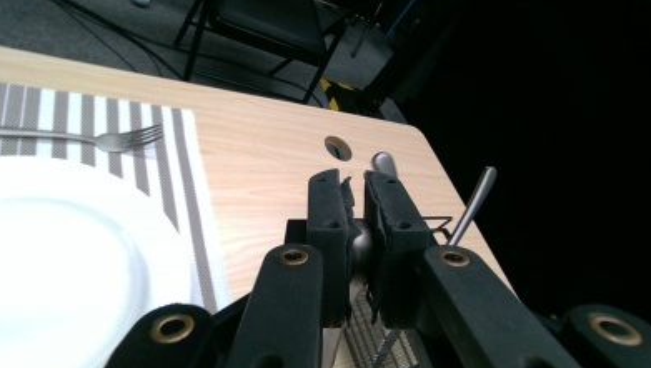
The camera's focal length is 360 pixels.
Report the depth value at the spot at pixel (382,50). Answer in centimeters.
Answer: 252.3 cm
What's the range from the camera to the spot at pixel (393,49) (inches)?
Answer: 101.5 in
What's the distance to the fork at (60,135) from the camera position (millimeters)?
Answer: 334 mm
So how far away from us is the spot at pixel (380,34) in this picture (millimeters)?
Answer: 2631 mm
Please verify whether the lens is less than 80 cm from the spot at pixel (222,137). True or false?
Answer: true
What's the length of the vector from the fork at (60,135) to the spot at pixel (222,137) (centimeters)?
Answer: 16.5 cm
